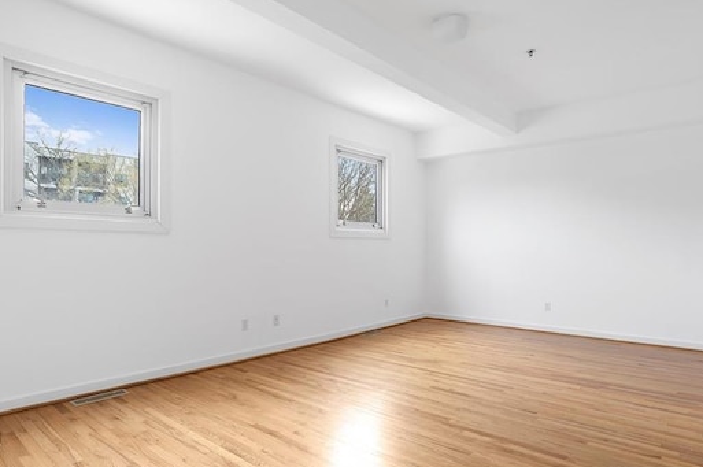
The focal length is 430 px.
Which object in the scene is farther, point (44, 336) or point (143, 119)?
point (143, 119)

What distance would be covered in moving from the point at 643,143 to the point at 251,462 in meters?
5.33

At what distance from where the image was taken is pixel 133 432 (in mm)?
2516

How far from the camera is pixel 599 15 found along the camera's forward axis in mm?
3185

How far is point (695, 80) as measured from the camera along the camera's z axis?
4.43 metres

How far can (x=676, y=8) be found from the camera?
306 cm

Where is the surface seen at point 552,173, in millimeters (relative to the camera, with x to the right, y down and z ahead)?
(2683, -800, 5660)

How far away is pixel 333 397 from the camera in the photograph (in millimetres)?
3106

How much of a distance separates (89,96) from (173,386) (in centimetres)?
234

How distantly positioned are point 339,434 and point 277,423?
413mm

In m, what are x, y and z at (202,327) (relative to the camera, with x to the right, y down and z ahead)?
(-1.35, 0.86, 3.90)

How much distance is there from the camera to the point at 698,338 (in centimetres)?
458

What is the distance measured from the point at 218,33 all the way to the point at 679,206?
199 inches

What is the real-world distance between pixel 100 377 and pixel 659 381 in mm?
4440

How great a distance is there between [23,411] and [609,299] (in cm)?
578

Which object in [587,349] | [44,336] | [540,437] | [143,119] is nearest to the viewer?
[540,437]

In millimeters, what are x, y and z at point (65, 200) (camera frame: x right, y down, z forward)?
(-2123, -242, 3245)

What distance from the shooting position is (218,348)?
13.2 ft

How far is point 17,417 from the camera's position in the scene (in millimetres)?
2756

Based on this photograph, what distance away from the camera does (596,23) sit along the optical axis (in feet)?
10.9

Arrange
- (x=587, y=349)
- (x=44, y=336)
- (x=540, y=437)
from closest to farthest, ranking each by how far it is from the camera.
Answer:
(x=540, y=437)
(x=44, y=336)
(x=587, y=349)

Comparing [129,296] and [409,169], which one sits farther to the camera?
[409,169]

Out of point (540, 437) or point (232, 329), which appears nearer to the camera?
point (540, 437)
